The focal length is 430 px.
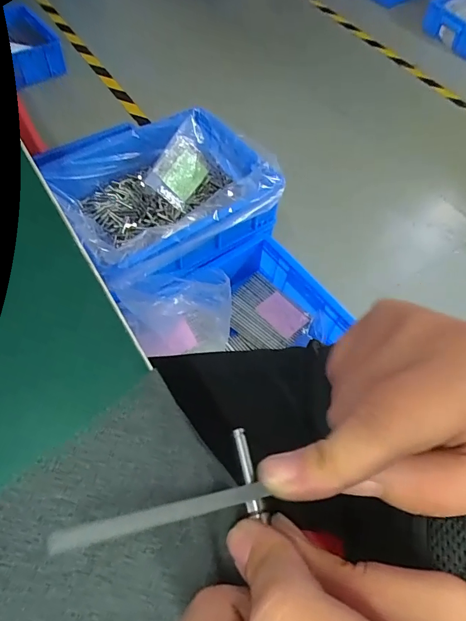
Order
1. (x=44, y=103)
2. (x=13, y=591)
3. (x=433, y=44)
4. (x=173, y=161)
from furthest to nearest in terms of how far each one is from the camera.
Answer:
(x=433, y=44)
(x=44, y=103)
(x=173, y=161)
(x=13, y=591)

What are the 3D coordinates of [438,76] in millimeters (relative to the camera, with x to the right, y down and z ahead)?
(768, -874, 1595)

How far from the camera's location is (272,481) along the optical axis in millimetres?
134

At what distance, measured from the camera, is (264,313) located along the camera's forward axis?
86.8cm

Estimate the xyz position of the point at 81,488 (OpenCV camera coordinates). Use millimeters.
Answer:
(-49, 58, 140)

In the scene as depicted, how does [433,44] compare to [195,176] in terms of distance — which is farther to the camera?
[433,44]

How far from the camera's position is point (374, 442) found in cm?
12.8

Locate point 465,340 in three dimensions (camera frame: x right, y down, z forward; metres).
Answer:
(0.074, 0.010, 0.137)

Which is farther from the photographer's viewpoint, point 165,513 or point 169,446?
point 169,446

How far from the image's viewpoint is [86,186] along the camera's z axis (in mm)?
840

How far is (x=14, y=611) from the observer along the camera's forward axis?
0.121 meters

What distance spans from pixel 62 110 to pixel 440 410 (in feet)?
4.681

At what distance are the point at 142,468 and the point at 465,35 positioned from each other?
6.439 ft

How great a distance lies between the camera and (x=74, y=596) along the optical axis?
12.5 cm

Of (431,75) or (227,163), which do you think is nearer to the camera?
(227,163)

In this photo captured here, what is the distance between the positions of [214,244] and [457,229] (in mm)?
864

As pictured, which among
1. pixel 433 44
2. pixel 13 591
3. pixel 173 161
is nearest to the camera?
pixel 13 591

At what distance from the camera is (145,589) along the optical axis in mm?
128

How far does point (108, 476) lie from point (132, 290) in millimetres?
572

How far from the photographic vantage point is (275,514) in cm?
13.4

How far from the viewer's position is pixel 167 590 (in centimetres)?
12.7

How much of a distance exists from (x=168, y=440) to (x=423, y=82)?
1.826 metres

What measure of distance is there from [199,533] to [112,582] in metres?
0.029
